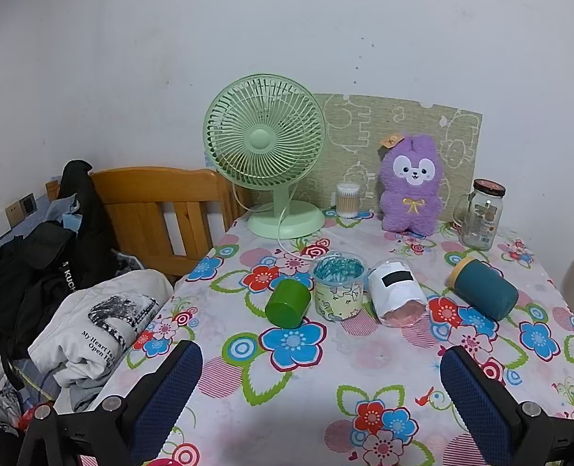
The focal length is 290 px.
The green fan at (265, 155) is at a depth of 48.0 cm.
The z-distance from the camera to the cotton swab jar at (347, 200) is 65.2 cm.
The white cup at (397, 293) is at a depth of 33.3 cm.
